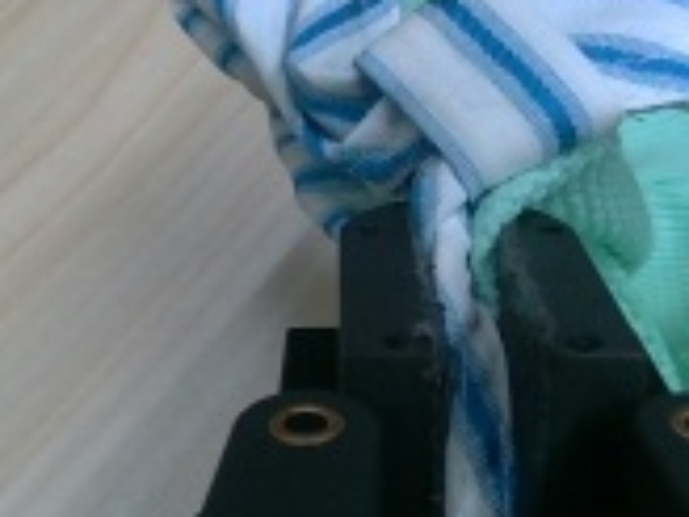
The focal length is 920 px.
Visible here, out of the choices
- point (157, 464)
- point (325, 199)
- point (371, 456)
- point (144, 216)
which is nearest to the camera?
point (371, 456)

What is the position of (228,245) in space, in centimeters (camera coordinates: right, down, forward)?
(-2.6, -0.3, 21.0)

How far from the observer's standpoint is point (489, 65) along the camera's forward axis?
94 mm

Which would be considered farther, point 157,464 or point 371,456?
point 157,464

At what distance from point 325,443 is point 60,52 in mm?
197

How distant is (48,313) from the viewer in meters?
0.204

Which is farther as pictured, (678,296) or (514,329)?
(678,296)

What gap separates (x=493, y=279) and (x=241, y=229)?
12.6cm

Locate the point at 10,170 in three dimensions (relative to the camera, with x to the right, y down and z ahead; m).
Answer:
(-0.081, -0.022, 0.222)

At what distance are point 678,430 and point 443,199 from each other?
3.5 centimetres

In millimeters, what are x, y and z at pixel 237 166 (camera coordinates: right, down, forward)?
(-26, -22, 220)

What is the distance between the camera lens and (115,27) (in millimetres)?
242

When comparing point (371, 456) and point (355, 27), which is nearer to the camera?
point (371, 456)

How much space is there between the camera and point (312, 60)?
0.338ft

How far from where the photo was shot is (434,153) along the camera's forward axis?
97mm

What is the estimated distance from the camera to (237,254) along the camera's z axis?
209 millimetres

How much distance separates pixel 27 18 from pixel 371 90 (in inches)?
6.91

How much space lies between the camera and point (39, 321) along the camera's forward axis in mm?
203

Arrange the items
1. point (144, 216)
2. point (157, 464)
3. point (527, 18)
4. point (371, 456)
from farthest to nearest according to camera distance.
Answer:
1. point (144, 216)
2. point (157, 464)
3. point (527, 18)
4. point (371, 456)

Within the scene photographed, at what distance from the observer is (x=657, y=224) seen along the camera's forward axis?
20.7 centimetres

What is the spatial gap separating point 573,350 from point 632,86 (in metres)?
0.033

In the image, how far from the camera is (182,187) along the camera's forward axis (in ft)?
0.715
